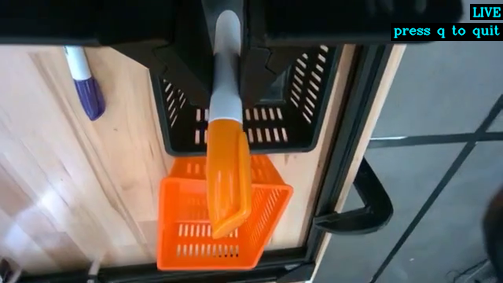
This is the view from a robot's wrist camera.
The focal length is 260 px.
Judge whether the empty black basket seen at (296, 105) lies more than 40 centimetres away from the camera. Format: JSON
{"estimate": false}

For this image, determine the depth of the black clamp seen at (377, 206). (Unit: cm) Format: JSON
{"estimate_cm": 31.7}

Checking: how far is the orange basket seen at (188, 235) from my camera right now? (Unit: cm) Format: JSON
{"estimate_cm": 31.0}

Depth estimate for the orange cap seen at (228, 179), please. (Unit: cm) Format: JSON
{"estimate_cm": 7.5}

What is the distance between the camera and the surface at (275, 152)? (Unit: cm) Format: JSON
{"estimate_cm": 19.8}

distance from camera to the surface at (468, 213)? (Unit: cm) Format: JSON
{"estimate_cm": 218.8}

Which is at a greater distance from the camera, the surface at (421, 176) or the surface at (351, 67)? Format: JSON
{"estimate": "surface at (421, 176)"}

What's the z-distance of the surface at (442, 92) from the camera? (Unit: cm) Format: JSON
{"estimate_cm": 132.6}

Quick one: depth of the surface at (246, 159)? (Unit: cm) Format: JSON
{"estimate_cm": 8.0}

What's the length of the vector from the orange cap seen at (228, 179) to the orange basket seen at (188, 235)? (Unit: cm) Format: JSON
{"estimate_cm": 26.7}

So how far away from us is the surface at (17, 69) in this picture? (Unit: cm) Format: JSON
{"estimate_cm": 18.7}

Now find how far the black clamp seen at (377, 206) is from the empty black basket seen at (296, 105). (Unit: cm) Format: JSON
{"estimate_cm": 19.7}

